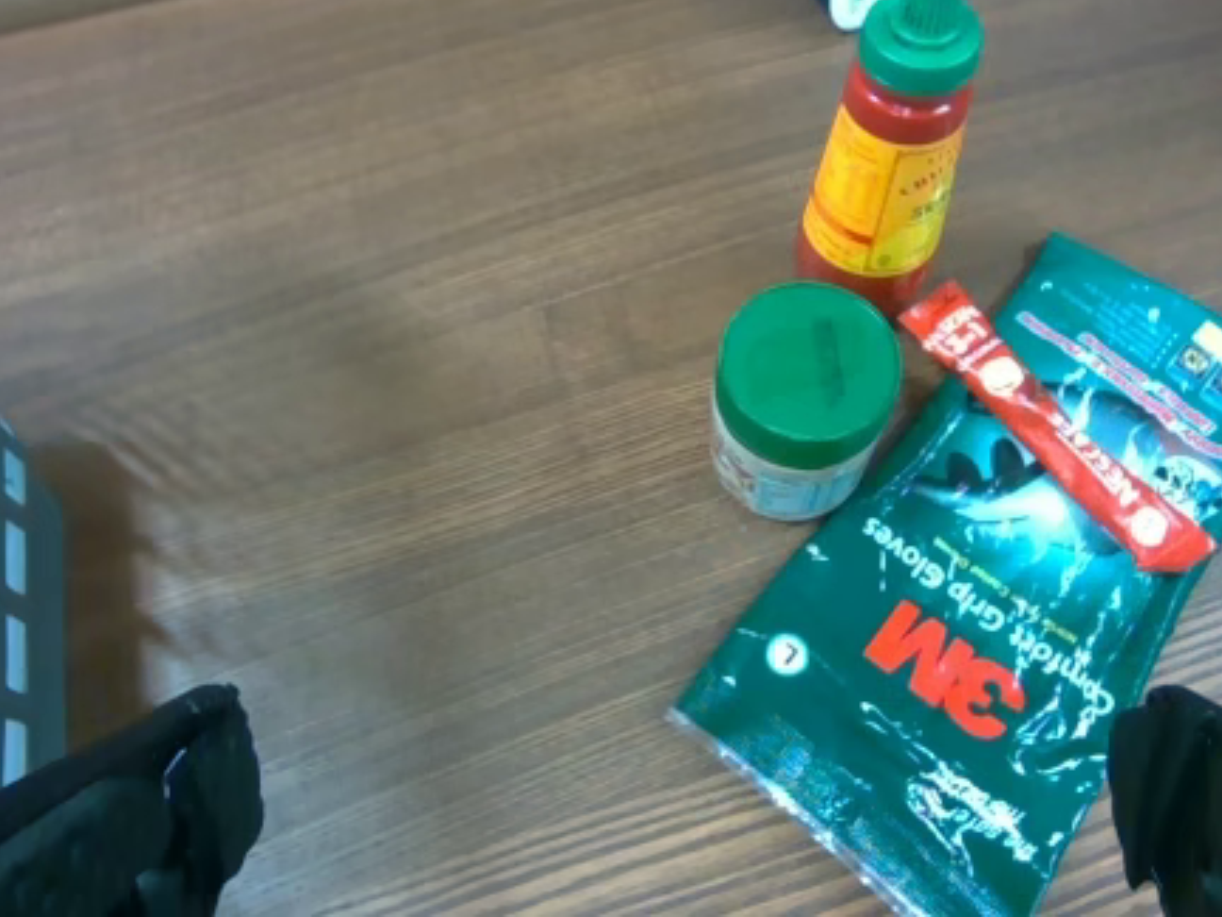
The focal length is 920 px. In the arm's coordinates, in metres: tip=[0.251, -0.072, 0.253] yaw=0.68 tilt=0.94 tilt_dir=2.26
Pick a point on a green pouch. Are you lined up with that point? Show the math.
Green pouch: at (912, 689)
Where the gripper would land if lowered vertically: (700, 843)
Gap right in the image ≈ 0.078 m
Gap up in the image ≈ 0.053 m
Image right, in the arm's axes = (cos(yaw), sin(yaw)) = (cos(0.68), sin(0.68)) = (0.778, 0.629)
Image up, in the arm's axes = (-sin(yaw), cos(yaw)) = (-0.629, 0.778)
Move = gap right × image right + gap up × image up = 0.078 × (0.778, 0.629) + 0.053 × (-0.629, 0.778) = (0.027, 0.090) m
Target = tip + move = (0.251, -0.072) + (0.027, 0.090) = (0.278, 0.018) m
Distance to move = √(0.027² + 0.090²) = 0.094 m
Lined up (within 0.02 m)? 0.094 ≥ 0.02, so no
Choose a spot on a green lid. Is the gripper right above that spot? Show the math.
Green lid: at (813, 363)
Where the gripper would land if lowered vertically: (700, 843)
Gap right in the image ≈ 0.038 m
Gap up in the image ≈ 0.152 m
Image right, in the arm's axes = (cos(yaw), sin(yaw)) = (cos(0.68), sin(0.68)) = (0.778, 0.629)
Image up, in the arm's axes = (-sin(yaw), cos(yaw)) = (-0.629, 0.778)
Move = gap right × image right + gap up × image up = 0.038 × (0.778, 0.629) + 0.152 × (-0.629, 0.778) = (-0.066, 0.142) m
Target = tip + move = (0.251, -0.072) + (-0.066, 0.142) = (0.185, 0.070) m
Distance to move = √((-0.066)² + 0.142²) = 0.157 m
Lined up (within 0.02 m)? 0.157 ≥ 0.02, so no
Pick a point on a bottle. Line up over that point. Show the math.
Bottle: at (875, 213)
Where the gripper would land if lowered vertically: (700, 843)
Gap right in the image ≈ 0.066 m
Gap up in the image ≈ 0.220 m
Image right, in the arm's axes = (cos(yaw), sin(yaw)) = (cos(0.68), sin(0.68)) = (0.778, 0.629)
Image up, in the arm's axes = (-sin(yaw), cos(yaw)) = (-0.629, 0.778)
Move = gap right × image right + gap up × image up = 0.066 × (0.778, 0.629) + 0.220 × (-0.629, 0.778) = (-0.087, 0.213) m
Target = tip + move = (0.251, -0.072) + (-0.087, 0.213) = (0.164, 0.141) m
Distance to move = √((-0.087)² + 0.213²) = 0.230 m
Already lined up (within 0.02 m)? 0.230 ≥ 0.02, so no
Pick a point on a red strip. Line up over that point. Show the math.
Red strip: at (943, 321)
Where the gripper would land if lowered vertically: (700, 843)
Gap right in the image ≈ 0.104 m
Gap up in the image ≈ 0.209 m
Image right, in the arm's axes = (cos(yaw), sin(yaw)) = (cos(0.68), sin(0.68)) = (0.778, 0.629)
Image up, in the arm's axes = (-sin(yaw), cos(yaw)) = (-0.629, 0.778)
Move = gap right × image right + gap up × image up = 0.104 × (0.778, 0.629) + 0.209 × (-0.629, 0.778) = (-0.051, 0.228) m
Target = tip + move = (0.251, -0.072) + (-0.051, 0.228) = (0.200, 0.156) m
Distance to move = √((-0.051)² + 0.228²) = 0.234 m
Already lined up (within 0.02 m)? 0.234 ≥ 0.02, so no
